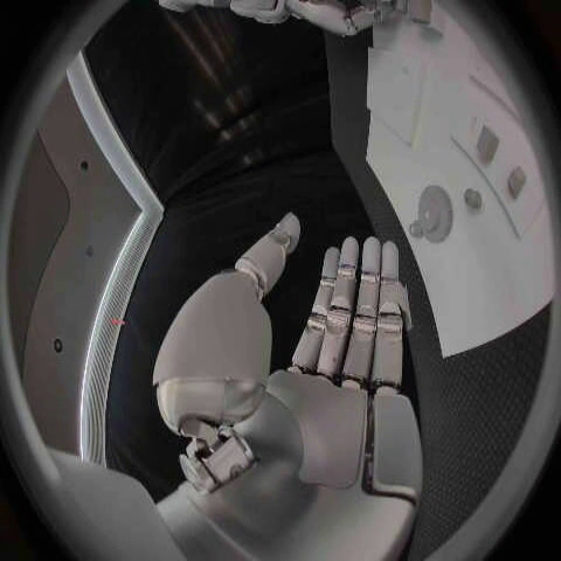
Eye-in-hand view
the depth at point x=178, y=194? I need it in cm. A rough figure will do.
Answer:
144
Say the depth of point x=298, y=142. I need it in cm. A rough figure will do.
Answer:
110
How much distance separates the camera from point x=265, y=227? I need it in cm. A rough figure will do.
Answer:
97
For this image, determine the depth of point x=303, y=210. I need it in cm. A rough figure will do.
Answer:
95
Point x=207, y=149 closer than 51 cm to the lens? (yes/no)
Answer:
no
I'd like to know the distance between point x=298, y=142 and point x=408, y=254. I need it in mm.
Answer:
1219
